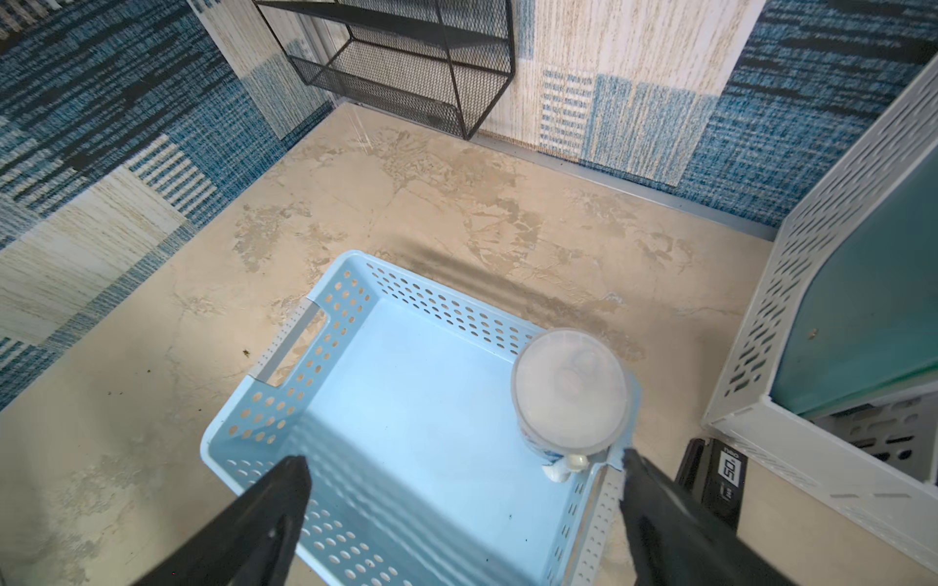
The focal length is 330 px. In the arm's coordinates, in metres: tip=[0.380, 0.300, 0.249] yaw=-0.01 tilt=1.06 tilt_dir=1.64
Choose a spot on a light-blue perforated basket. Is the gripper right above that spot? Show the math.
Light-blue perforated basket: at (437, 505)
Spot straight below the gripper: (502, 512)
Offset right in the image ≈ -0.057 m
Offset up in the image ≈ 0.004 m
Image right, in the arm's axes = (cos(yaw), sin(yaw)) = (cos(-0.01), sin(-0.01)) = (1.000, -0.010)
Image up, in the arm's axes = (-sin(yaw), cos(yaw)) = (0.010, 1.000)
Move = offset right × image right + offset up × image up = -0.057 × (1.000, -0.010) + 0.004 × (0.010, 1.000) = (-0.057, 0.005) m
Goal = tip + move = (0.380, 0.300) + (-0.057, 0.005) = (0.323, 0.305) m
Length of the move = √((-0.057)² + 0.005²) = 0.057 m
Lined up (within 0.02 m)? 0.057 ≥ 0.02, so no
